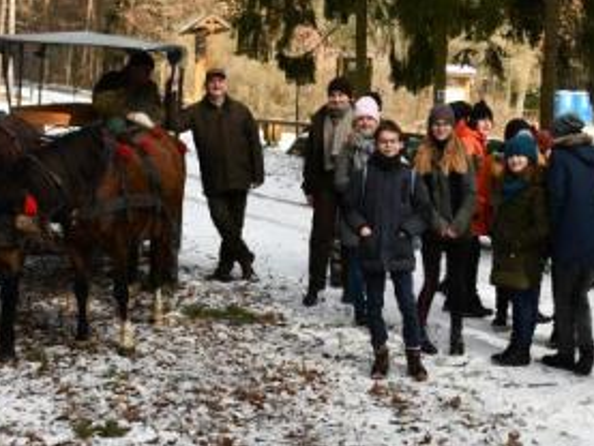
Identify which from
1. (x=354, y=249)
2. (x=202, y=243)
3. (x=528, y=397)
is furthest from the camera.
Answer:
(x=202, y=243)

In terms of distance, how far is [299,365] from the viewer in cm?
694

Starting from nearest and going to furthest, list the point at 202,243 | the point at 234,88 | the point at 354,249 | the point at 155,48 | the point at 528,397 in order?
the point at 528,397
the point at 354,249
the point at 202,243
the point at 155,48
the point at 234,88

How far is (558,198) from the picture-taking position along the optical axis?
673 centimetres

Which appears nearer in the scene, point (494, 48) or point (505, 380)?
point (505, 380)

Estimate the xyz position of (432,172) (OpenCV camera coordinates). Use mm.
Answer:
(1053, -391, 7418)

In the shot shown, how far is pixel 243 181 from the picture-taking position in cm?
937

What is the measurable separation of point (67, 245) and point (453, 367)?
2.85 meters

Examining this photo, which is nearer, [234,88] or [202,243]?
[202,243]

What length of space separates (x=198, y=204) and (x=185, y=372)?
30.7 feet

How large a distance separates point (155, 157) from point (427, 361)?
8.99 feet

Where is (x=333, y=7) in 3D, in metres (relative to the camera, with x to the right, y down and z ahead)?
(0.76, -4.46, 19.79)

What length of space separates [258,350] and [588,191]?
2679 mm

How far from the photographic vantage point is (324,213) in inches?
354

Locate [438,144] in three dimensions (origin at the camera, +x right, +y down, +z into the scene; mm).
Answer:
(1110, -612, 7452)

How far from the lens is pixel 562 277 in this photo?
22.2 feet

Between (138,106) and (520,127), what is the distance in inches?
145

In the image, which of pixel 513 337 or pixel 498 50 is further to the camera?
pixel 498 50

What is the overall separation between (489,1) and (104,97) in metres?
7.95

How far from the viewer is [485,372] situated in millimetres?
6840

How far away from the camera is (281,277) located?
1008 centimetres

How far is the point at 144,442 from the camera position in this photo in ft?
17.9

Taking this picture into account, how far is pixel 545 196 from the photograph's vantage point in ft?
22.9
